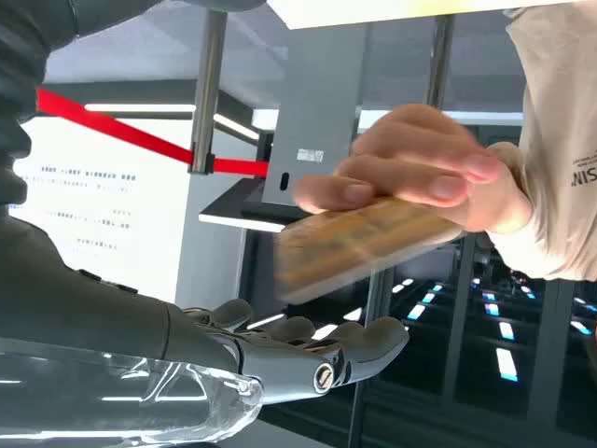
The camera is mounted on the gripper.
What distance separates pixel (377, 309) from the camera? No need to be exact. Somewhere near 316cm.
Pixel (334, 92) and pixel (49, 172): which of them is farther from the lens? That would be pixel (49, 172).
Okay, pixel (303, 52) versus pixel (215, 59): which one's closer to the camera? Pixel (303, 52) sits closer.
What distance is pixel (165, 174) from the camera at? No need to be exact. 273cm or so.
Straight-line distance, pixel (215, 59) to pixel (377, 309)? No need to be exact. Looks like 233cm.
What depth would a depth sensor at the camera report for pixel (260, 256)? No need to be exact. It's 382cm away.
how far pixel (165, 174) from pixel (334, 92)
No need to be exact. Just about 198cm.
